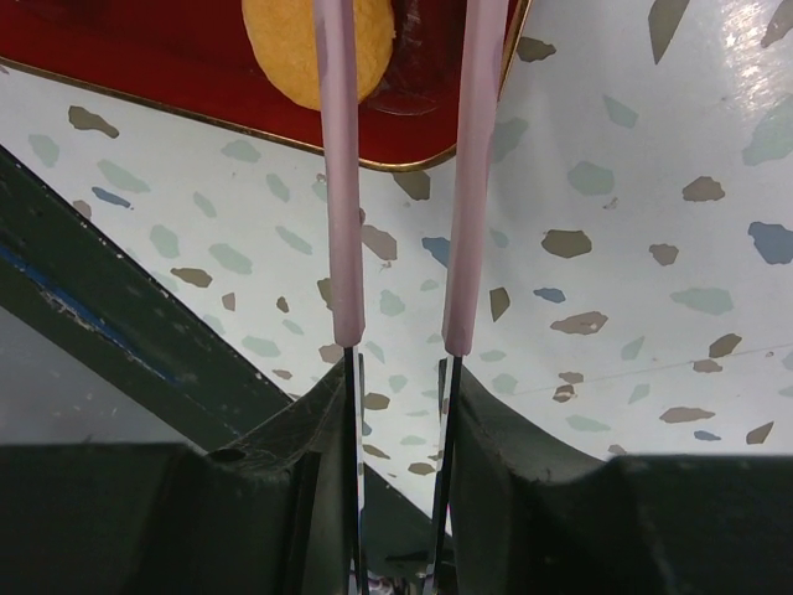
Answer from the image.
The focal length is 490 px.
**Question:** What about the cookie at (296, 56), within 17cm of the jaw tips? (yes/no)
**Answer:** yes

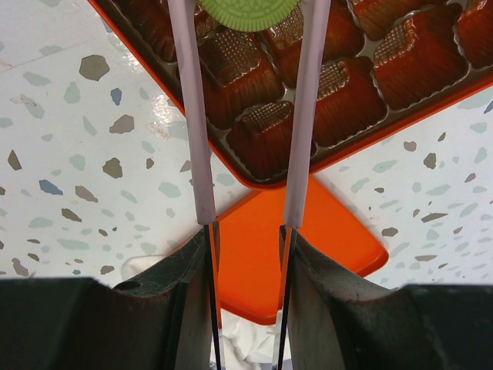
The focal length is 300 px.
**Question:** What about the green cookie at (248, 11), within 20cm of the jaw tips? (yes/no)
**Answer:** yes

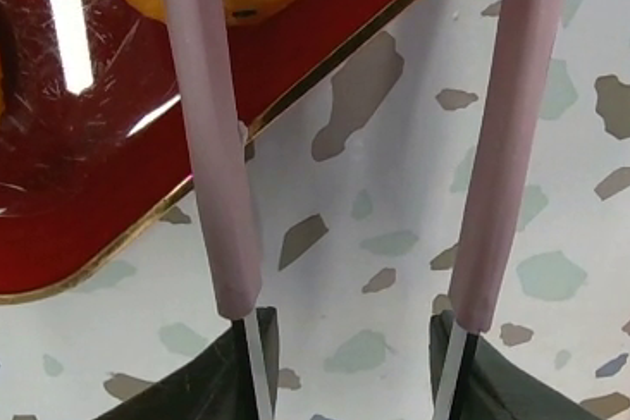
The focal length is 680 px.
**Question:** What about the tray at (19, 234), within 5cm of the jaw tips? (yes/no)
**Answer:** no

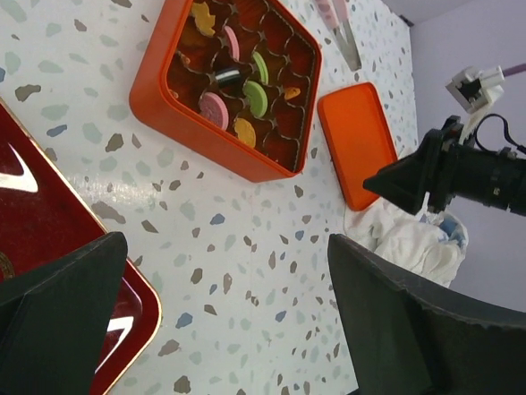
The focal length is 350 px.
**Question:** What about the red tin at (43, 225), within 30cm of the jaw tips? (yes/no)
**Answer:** yes

